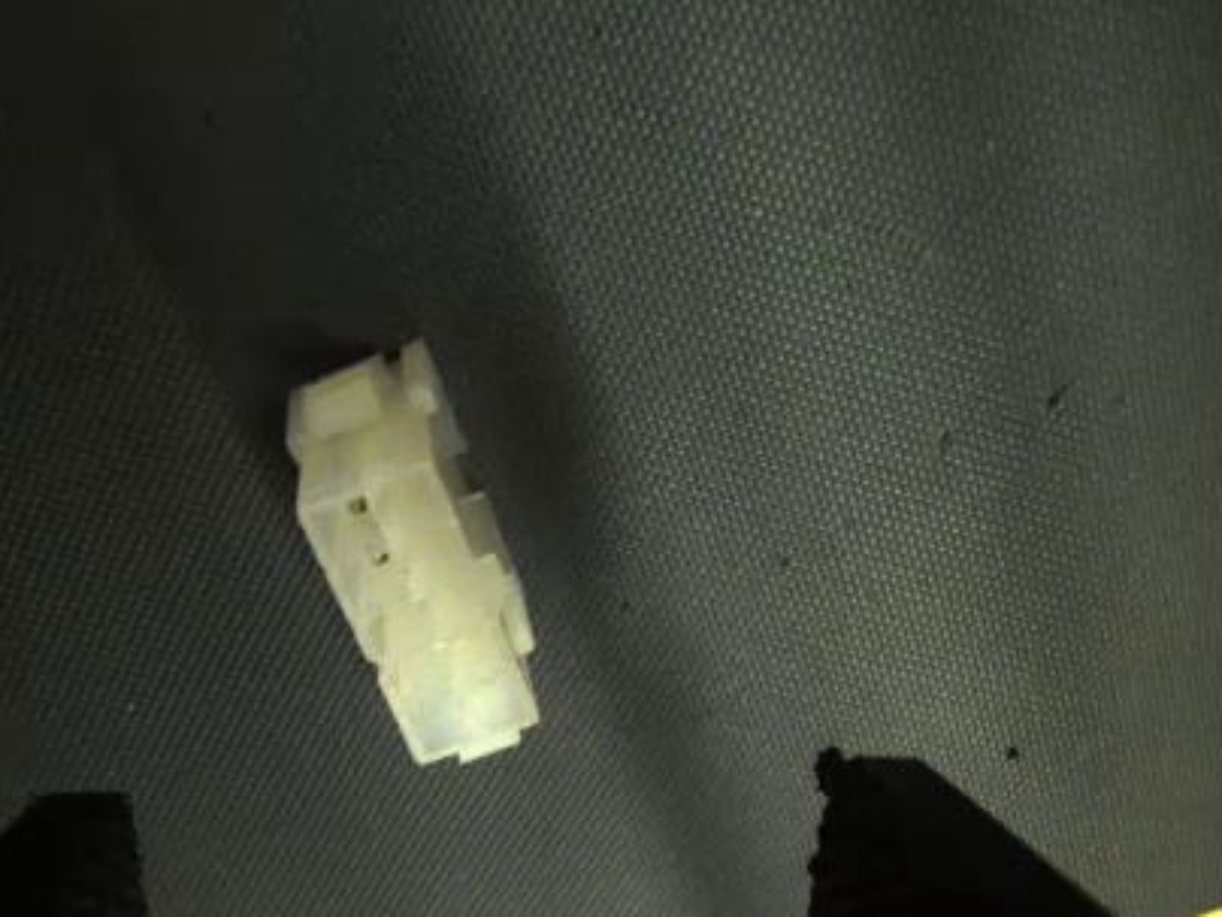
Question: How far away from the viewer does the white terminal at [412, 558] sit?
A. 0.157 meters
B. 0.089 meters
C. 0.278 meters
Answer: A.

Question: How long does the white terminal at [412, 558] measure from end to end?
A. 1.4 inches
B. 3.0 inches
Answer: A.

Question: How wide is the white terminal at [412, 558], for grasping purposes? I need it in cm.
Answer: 1.6 centimeters

